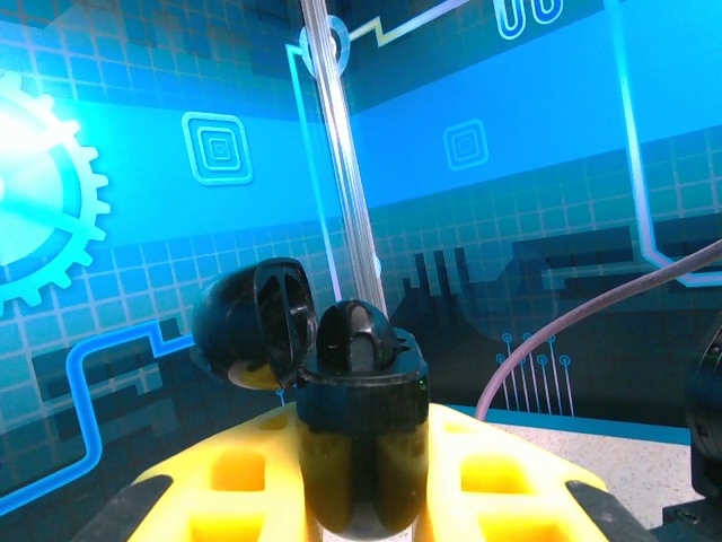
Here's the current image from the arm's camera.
Q1. Give me the depth of the point at (590, 26). (in mm)
A1. 608 millimetres

Q2. Which one's further back, the point at (37, 89) or the point at (419, 102)?
A2. the point at (419, 102)

Q3. Need depth of the point at (526, 29) from the camera. (in mm)
A3. 659 millimetres

Q4. Let me know the depth of the point at (50, 129). (in mm)
A4. 528 millimetres

